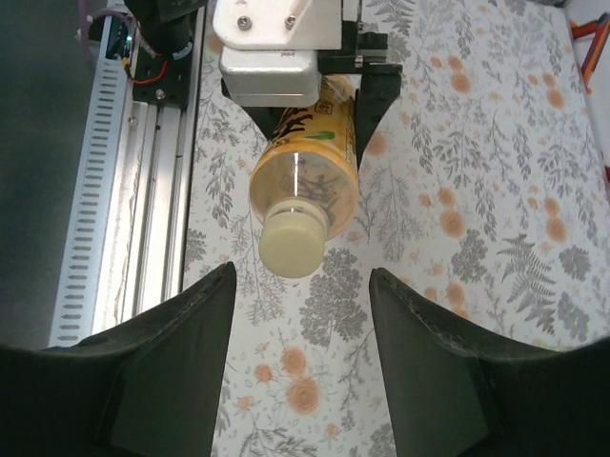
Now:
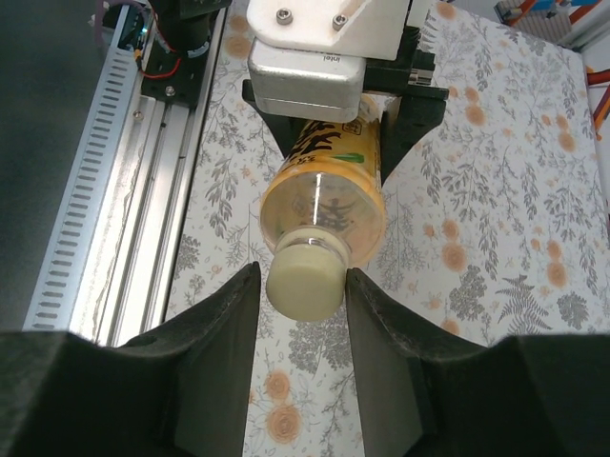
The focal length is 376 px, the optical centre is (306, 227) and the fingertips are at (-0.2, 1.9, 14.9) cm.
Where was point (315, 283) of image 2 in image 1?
[298, 240]
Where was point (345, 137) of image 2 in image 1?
[317, 118]
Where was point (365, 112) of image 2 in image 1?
[337, 92]
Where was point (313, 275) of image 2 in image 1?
[295, 235]
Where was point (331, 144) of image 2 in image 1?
[304, 125]
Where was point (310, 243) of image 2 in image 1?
[292, 211]
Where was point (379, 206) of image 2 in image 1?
[350, 175]
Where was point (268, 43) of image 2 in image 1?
[233, 47]
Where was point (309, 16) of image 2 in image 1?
[265, 20]
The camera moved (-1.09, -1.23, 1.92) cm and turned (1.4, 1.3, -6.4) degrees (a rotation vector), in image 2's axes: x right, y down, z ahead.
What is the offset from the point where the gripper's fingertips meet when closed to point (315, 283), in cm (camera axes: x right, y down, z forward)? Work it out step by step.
Match in image 1: (298, 240)
Lens distortion: small
Without the rotation = (298, 240) rotated by (-1.4, -1.3, 6.4) degrees = (288, 248)
Disparity in y = 248 - 283 = -35 px
Pixels from centre = 248 - 227 = 21 px
Depth = (focal length · move down - pixels from centre · move ahead) / disparity = (376 · (-1.23) - 21 · 1.92) / (-35) = (-462.48 - 40.32) / (-35) = -502.8 / (-35) = 14.4 cm
Right of the camera = (x - centre x) · depth / focal length = (315 - 306) · 14.4 / 376 = 0.3 cm
Down from the camera = (y - centre y) · depth / focal length = (283 - 227) · 14.4 / 376 = 2.1 cm
Offset = (right, down, depth) - fingertips = (0.3, 2.1, 14.4) - (-0.2, 1.9, 14.9) = (0.5, 0.2, -0.5) cm
Would the fingertips close on that exact spot? yes
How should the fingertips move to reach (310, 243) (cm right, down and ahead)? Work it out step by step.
Match in image 1: (292, 211)
Lens distortion: small
Without the rotation = (292, 211) rotated by (-1.4, -1.3, 6.4) degrees = (285, 218)
Disparity in x = 285 - 310 = -25 px
Pixels from centre = 285 - 306 = -21 px
Depth = (focal length · move right - pixels from centre · move ahead) / disparity = (376 · (-1.09) - (-21) · 1.92) / (-25) = (-409.84 - (-40.32)) / (-25) = -369.52 / (-25) = 14.8 cm
Right of the camera = (x - centre x) · depth / focal length = (310 - 306) · 14.8 / 376 = 0.2 cm
Down from the camera = (y - centre y) · depth / focal length = (243 - 227) · 14.8 / 376 = 0.6 cm
Offset = (right, down, depth) - fingertips = (0.2, 0.6, 14.8) - (-0.2, 1.9, 14.9) = (0.4, -1.3, -0.1) cm
Would the fingertips close on that exact spot? maybe
